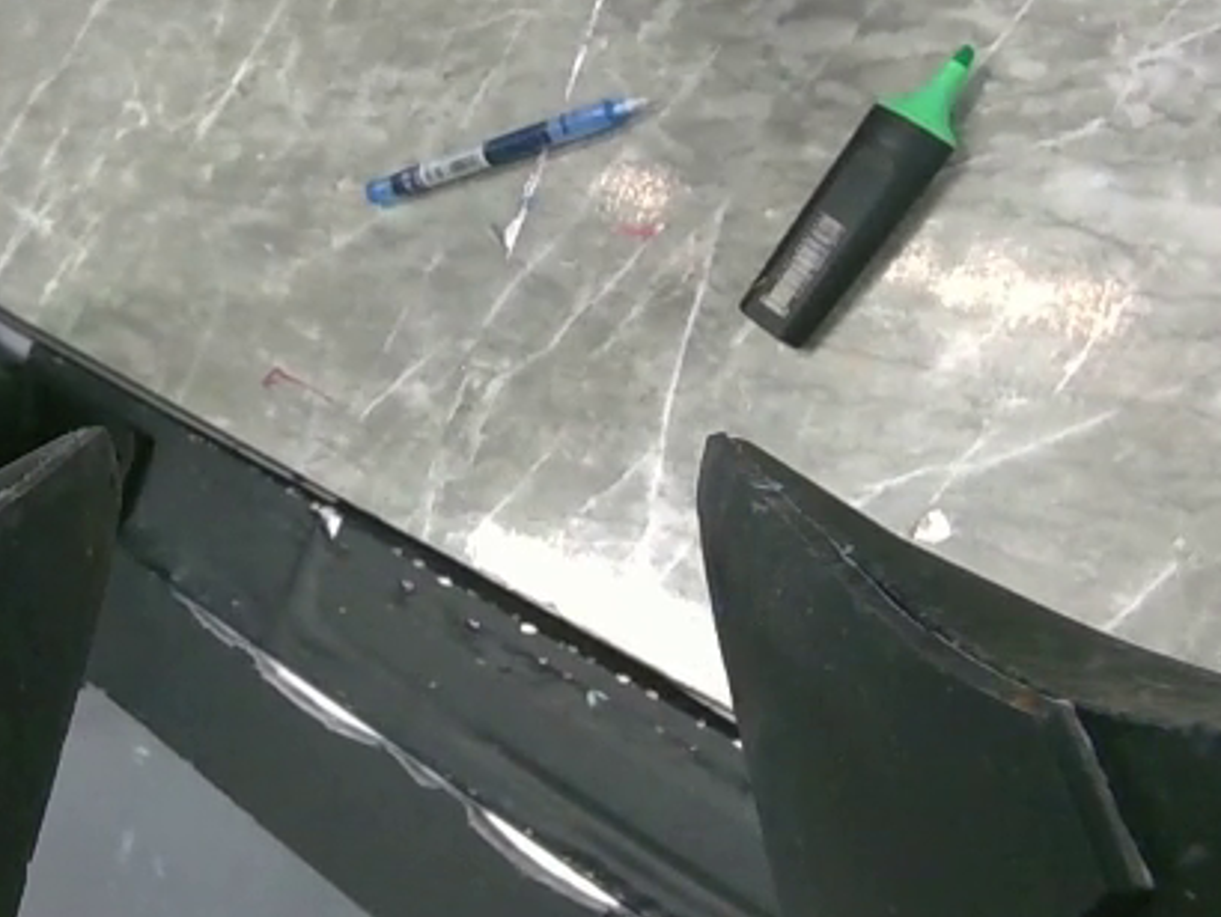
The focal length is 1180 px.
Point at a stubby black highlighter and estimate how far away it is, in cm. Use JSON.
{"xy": [900, 150], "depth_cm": 33.4}
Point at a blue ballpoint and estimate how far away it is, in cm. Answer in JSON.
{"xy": [609, 114], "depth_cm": 40.9}
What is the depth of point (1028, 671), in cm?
7.6
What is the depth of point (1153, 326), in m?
0.30
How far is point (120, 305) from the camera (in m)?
0.56
